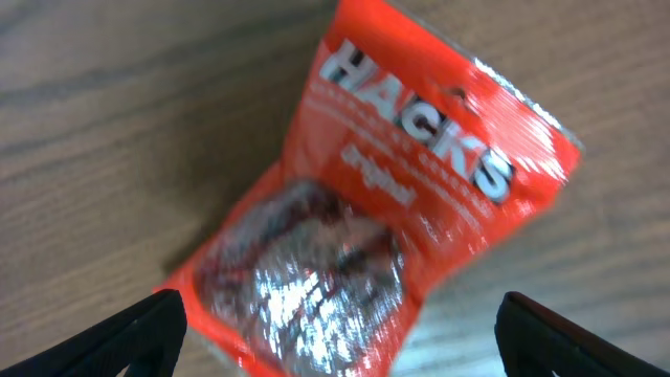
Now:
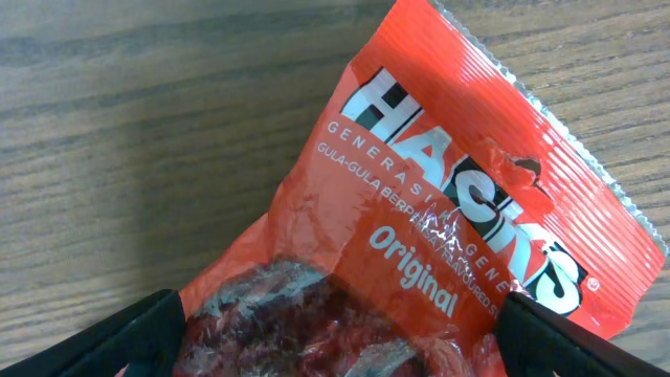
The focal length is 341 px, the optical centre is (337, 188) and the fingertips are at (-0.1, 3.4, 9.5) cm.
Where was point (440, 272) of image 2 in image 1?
[399, 177]
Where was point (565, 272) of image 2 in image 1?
[497, 168]
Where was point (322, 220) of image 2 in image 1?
[311, 151]
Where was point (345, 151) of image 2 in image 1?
[324, 101]
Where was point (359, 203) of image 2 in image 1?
[335, 137]
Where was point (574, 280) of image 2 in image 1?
[504, 173]
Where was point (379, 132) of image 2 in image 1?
[345, 85]
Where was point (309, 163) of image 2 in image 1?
[301, 114]
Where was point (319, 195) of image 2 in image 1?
[308, 134]
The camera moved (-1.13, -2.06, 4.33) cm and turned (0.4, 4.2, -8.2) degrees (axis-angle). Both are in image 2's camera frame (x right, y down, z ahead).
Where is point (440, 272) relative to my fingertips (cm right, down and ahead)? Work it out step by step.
In image 1: (399, 177)
Lens distortion: small
With the camera's turn undone = (399, 177) rotated by (-0.4, -4.2, 8.2) degrees = (374, 187)
Shift in y = 187 − 272 = -85 px
Pixels from centre = 187 − 188 = -1 px
Depth = (focal length × move down − pixels from centre × move ahead) ÷ shift = (341 × (-2.06) − (-1) × 4.33) ÷ (-85) = (-702.46 − (-4.33)) ÷ (-85) = -698.13 ÷ (-85) = 8.2 cm
Right of the camera = (x − centre x) × depth ÷ focal length = (440 − 337) × 8.2 ÷ 341 = 2.5 cm
Down from the camera = (y − centre y) × depth ÷ focal length = (272 − 188) × 8.2 ÷ 341 = 2.0 cm
Offset = (right, down, depth) − fingertips = (2.5, 2.0, 8.2) − (-0.1, 3.4, 9.5) = (2.6, -1.4, -1.3) cm
Is that point where the fingertips would close? no
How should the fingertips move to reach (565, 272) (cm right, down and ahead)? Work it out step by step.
In image 1: (497, 168)
Lens distortion: small
With the camera's turn undone = (497, 168) rotated by (-0.4, -4.2, 8.2) degrees = (469, 192)
Shift in x = 469 − 565 = -96 px
Pixels from centre = 469 − 337 = 132 px
Depth = (focal length × move right − pixels from centre × move ahead) ÷ shift = (341 × (-1.13) − 132 × 4.33) ÷ (-96) = (-385.33 − 571.56) ÷ (-96) = -956.89 ÷ (-96) = 10.0 cm
Right of the camera = (x − centre x) × depth ÷ focal length = (565 − 337) × 10.0 ÷ 341 = 6.7 cm
Down from the camera = (y − centre y) × depth ÷ focal length = (272 − 188) × 10.0 ÷ 341 = 2.5 cm
Offset = (right, down, depth) − fingertips = (6.7, 2.5, 10.0) − (-0.1, 3.4, 9.5) = (6.8, -0.9, 0.5) cm
Is that point where the fingertips would close? no
